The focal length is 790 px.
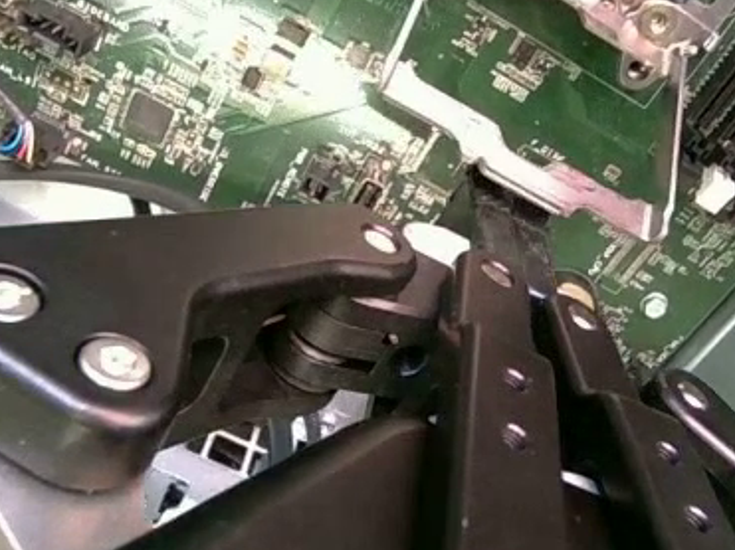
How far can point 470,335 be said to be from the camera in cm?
9.8

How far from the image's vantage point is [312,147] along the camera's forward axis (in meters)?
0.207

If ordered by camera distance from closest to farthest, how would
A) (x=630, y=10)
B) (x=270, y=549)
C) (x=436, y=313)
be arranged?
(x=270, y=549) < (x=436, y=313) < (x=630, y=10)

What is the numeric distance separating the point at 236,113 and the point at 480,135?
6.4 centimetres

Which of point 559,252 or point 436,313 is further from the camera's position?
point 559,252

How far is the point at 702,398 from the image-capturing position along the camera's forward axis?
118mm

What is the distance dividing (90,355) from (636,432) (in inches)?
2.46

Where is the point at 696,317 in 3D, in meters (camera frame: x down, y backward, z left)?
(0.012, -0.222, -0.096)

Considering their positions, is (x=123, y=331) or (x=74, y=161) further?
(x=74, y=161)

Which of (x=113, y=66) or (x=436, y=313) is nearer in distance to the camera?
(x=436, y=313)

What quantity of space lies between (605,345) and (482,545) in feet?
0.205

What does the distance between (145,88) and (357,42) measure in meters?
0.056

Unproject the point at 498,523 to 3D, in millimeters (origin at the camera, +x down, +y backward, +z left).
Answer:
(22, -69, -12)

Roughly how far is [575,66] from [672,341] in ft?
0.294

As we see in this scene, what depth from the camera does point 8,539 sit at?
0.066 metres

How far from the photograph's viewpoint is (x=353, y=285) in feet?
0.351

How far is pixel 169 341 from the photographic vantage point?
3.05 inches

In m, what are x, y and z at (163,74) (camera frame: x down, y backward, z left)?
(-0.050, -0.201, 0.051)

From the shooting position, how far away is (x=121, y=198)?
0.235 meters

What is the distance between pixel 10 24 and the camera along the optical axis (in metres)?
0.199

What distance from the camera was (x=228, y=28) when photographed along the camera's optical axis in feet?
0.635

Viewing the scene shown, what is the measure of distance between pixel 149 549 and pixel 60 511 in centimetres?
1.3

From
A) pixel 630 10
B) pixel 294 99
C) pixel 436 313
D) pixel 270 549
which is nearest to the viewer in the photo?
pixel 270 549
